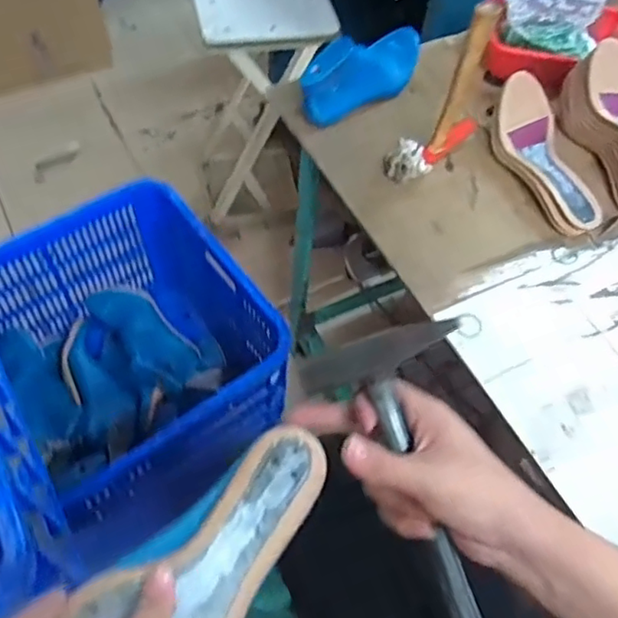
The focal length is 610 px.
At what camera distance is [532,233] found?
0.78m

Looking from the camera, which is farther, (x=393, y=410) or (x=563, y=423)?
(x=563, y=423)

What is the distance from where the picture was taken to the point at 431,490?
39.5 cm

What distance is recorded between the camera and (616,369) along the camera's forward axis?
0.69 meters

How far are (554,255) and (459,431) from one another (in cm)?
43.1

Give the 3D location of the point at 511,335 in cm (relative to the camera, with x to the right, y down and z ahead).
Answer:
(22.9, 2.8, 70.8)

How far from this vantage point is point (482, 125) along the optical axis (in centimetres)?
90.6

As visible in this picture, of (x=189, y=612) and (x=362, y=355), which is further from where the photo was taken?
(x=362, y=355)

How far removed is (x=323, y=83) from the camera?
2.656ft

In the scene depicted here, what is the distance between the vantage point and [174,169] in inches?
80.93

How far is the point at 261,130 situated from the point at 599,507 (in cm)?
125.9

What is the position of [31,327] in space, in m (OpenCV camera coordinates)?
(-0.500, 0.031, 1.088)

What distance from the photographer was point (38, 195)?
187.2 cm

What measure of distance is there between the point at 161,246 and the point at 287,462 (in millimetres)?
810

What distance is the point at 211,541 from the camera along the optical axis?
356 millimetres

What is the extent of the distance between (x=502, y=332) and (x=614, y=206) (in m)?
0.28

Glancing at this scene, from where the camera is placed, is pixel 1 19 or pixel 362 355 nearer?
pixel 362 355

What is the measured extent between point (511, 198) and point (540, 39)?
0.26 metres

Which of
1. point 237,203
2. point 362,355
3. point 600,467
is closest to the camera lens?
point 362,355

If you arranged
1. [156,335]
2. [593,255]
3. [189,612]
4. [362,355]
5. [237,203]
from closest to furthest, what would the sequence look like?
[189,612] → [362,355] → [593,255] → [156,335] → [237,203]

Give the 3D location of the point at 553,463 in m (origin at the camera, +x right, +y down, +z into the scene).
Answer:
(0.246, 0.154, 0.639)

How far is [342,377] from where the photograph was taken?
43.5 centimetres

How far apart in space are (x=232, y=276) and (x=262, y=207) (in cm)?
82.7
